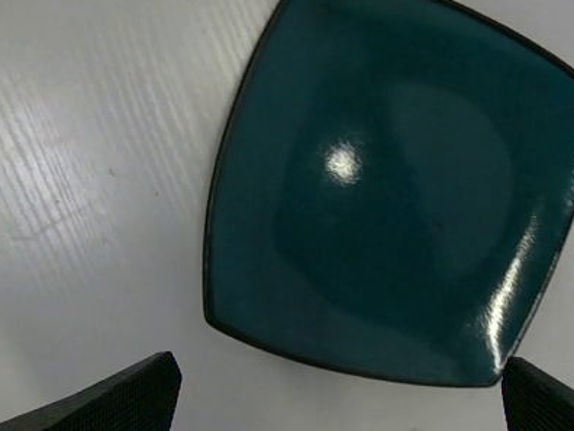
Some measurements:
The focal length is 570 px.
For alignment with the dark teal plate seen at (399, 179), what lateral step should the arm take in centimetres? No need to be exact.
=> Right by 2 centimeters
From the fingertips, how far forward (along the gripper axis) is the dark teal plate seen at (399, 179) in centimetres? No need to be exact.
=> 14 centimeters
